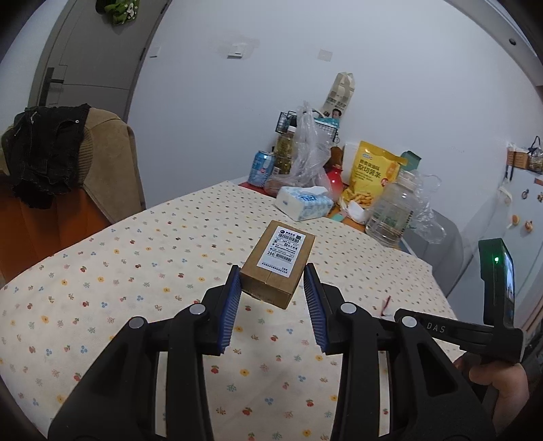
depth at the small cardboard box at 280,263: 0.117 meters.
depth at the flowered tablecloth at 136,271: 0.205 meters.
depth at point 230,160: 1.105 meters.
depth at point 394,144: 0.861 meters.
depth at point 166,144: 1.180 meters.
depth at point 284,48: 0.848 meters.
